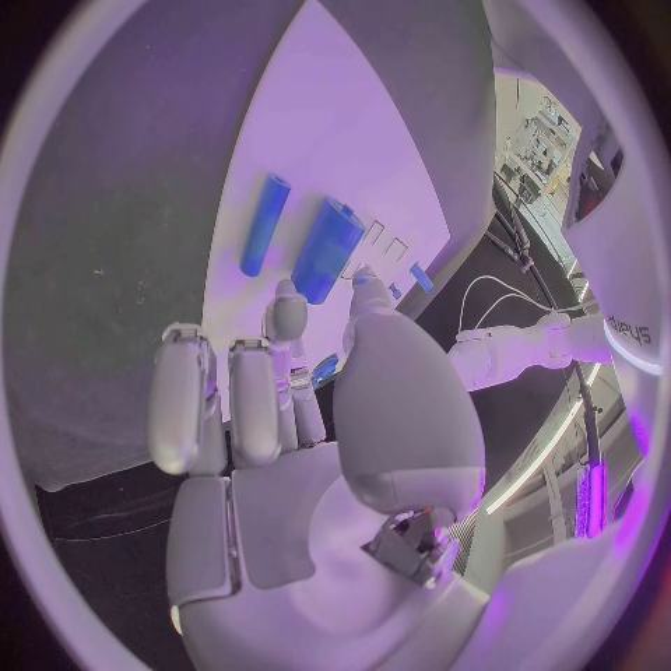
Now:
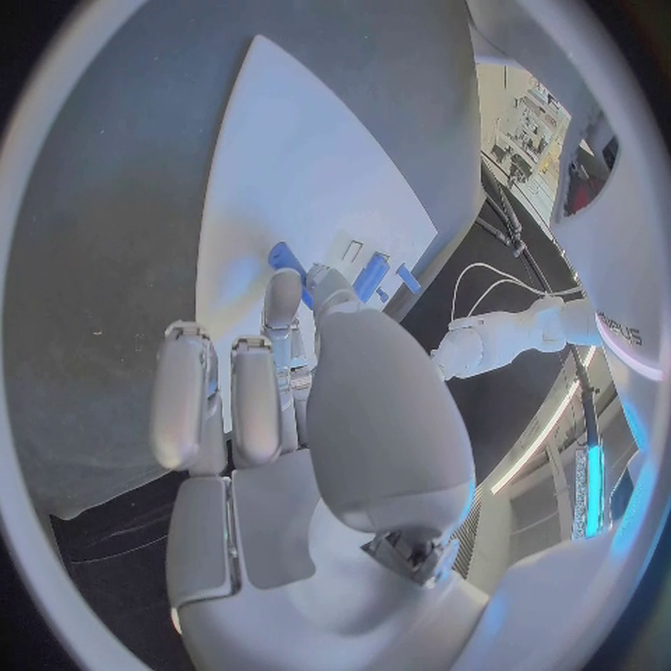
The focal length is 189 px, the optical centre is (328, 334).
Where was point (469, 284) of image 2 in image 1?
[477, 296]
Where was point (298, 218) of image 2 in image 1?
[327, 187]
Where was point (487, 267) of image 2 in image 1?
[495, 280]
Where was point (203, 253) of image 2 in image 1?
[230, 200]
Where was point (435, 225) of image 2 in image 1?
[449, 229]
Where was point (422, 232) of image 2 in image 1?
[436, 234]
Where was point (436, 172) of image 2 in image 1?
[454, 172]
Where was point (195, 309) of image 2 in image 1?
[211, 265]
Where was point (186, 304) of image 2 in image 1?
[203, 257]
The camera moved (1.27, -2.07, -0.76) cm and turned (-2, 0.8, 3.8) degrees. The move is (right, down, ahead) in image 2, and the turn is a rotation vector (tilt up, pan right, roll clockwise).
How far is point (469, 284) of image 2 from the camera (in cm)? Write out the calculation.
Match in image 1: (477, 296)
Lens distortion: too large to triangulate
Estimated depth ≈ 61.6 cm
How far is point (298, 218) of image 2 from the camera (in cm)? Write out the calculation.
Match in image 1: (327, 187)
Lens distortion: too large to triangulate
Estimated depth ≈ 11.9 cm
